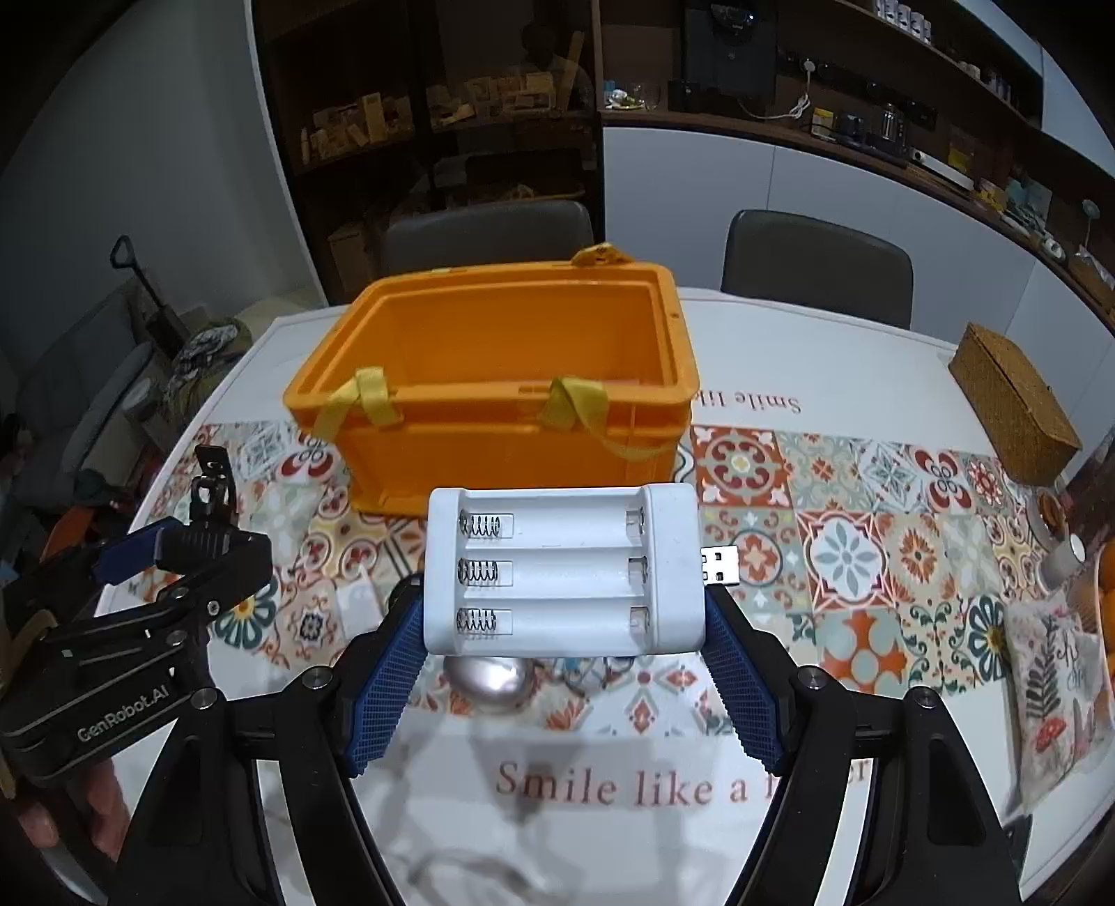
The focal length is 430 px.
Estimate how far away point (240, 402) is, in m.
0.517
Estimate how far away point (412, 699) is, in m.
0.272
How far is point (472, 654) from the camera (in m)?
0.103
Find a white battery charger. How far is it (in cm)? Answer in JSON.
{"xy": [564, 571], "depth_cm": 11.3}
